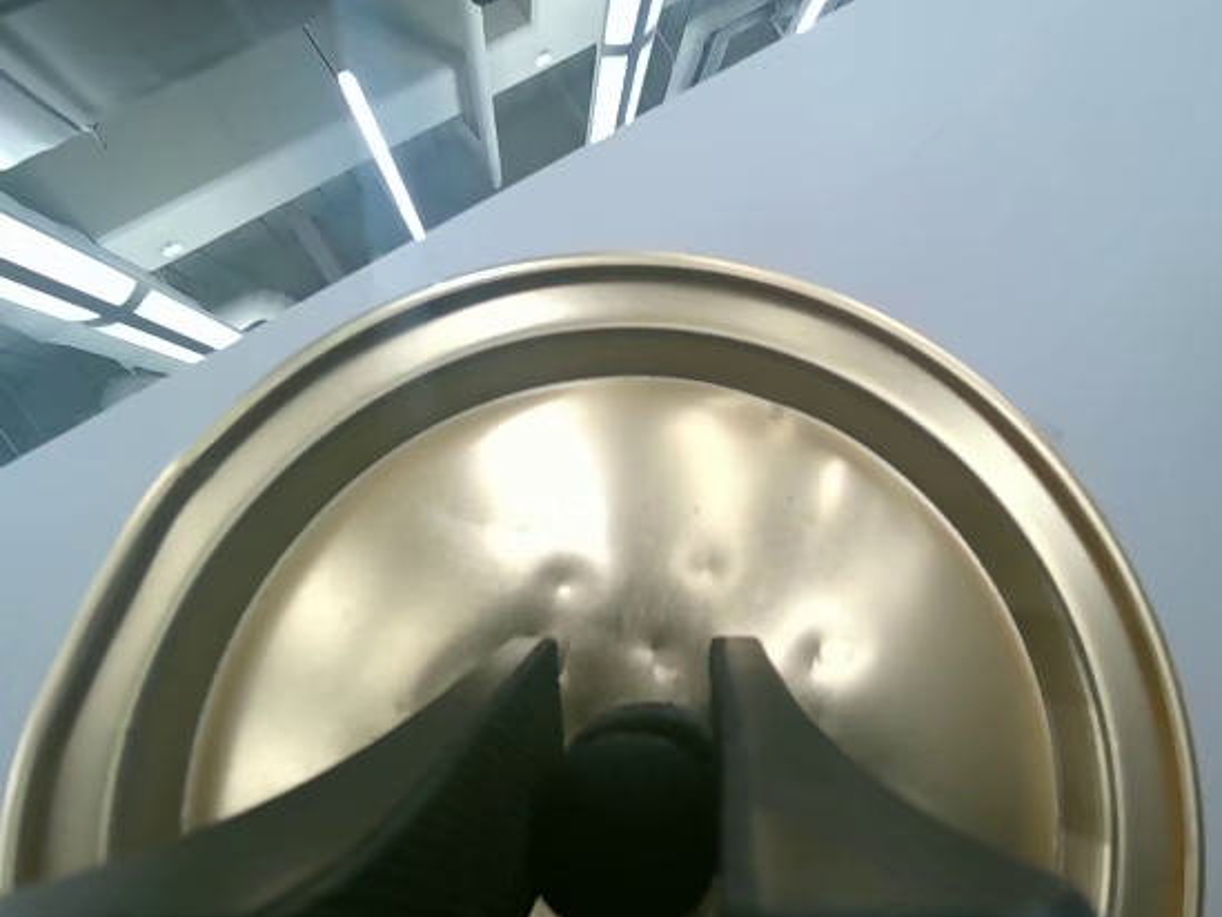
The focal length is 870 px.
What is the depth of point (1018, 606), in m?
0.145
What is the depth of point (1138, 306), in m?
0.256
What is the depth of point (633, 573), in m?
0.144
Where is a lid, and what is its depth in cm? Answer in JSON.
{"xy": [631, 459], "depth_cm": 14.7}
